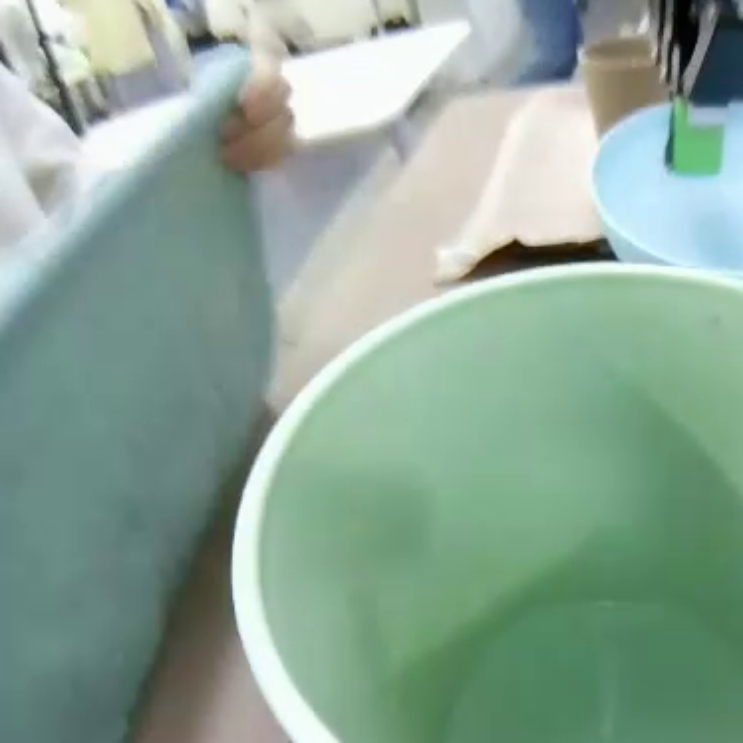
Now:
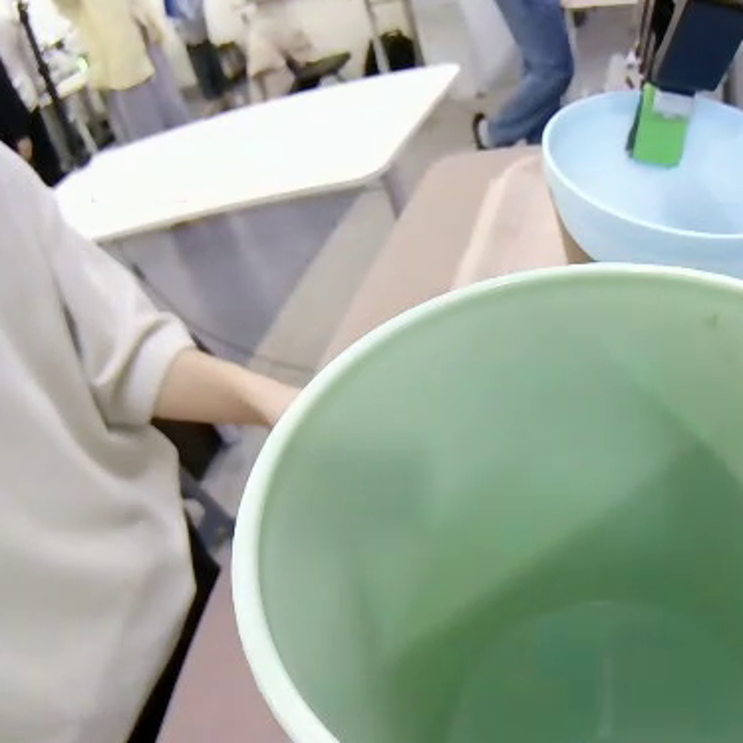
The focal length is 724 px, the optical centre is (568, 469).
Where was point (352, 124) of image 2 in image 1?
[360, 79]
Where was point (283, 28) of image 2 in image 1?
[283, 15]
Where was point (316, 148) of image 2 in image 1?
[323, 101]
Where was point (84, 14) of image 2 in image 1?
out of view
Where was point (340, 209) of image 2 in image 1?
[343, 191]
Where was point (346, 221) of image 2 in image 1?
[350, 203]
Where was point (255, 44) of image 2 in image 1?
[255, 31]
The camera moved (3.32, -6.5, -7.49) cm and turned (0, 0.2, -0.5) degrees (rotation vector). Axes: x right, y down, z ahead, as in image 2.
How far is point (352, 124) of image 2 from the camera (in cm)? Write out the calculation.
In image 1: (360, 79)
Lens distortion: too large to triangulate
Depth ≈ 128.3 cm
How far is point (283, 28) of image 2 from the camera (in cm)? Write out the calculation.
In image 1: (283, 15)
Lens distortion: too large to triangulate
Depth ≈ 341.4 cm
